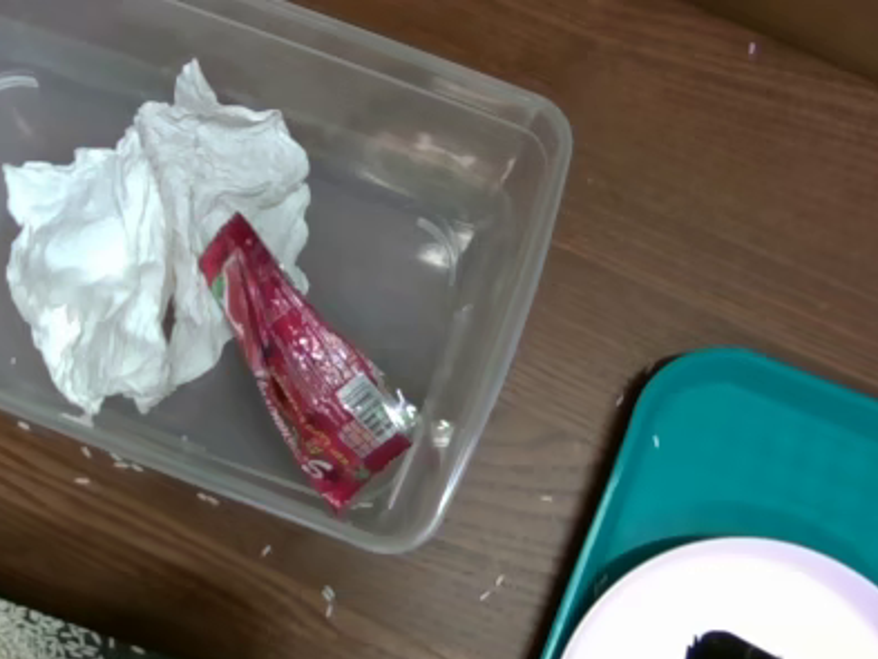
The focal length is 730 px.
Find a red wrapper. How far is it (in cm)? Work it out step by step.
Position in the image: (345, 421)
Edges: (202, 258), (381, 469)
Apparent size = √((381 − 202)² + (469 − 258)²) = 277 px
Physical size ≈ 13.0 cm
Distance from the camera = focal length × physical size ÷ apparent size = 730 × 13.0 ÷ 277 = 34.3 cm
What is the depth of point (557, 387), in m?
0.370
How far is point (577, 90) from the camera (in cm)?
39.9
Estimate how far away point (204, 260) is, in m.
0.342
